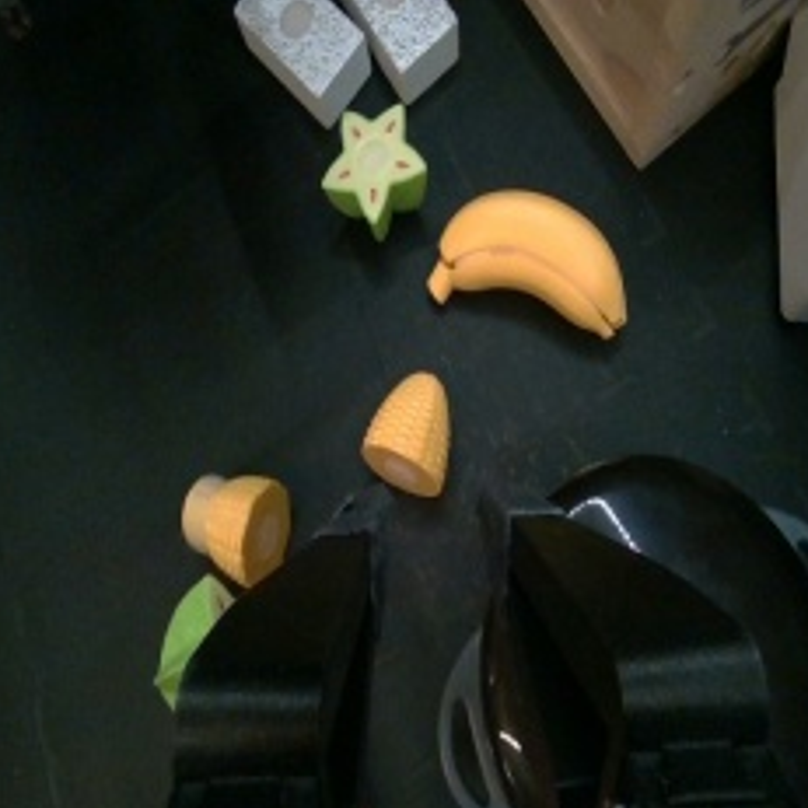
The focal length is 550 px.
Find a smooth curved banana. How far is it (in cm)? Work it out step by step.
Position in the image: (519, 239)
Endpoints: (441, 238), (619, 275)
Span in pixels = sqrt((619 - 441)^2 + (275 - 238)^2) = 182 px
Actual span: about 8.3 cm
Depth = focal length * actual span / span in pixels = 550 * 8.3 / 182 = 25.1 cm
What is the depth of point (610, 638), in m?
0.075
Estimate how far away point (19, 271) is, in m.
0.331
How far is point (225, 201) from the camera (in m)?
0.314
